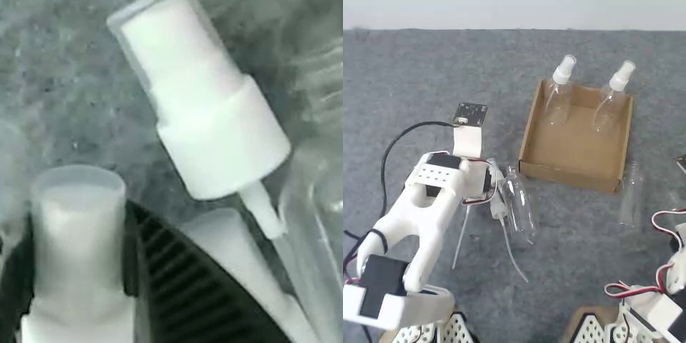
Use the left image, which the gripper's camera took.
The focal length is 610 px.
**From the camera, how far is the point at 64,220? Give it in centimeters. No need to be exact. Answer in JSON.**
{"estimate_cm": 12}

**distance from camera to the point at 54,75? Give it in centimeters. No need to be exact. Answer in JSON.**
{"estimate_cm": 13}

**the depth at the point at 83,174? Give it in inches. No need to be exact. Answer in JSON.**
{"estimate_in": 5}

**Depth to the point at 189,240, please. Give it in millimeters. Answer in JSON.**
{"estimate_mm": 119}

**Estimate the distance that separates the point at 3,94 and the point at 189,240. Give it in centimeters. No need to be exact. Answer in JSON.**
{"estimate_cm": 5}

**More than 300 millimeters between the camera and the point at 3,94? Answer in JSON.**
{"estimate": false}

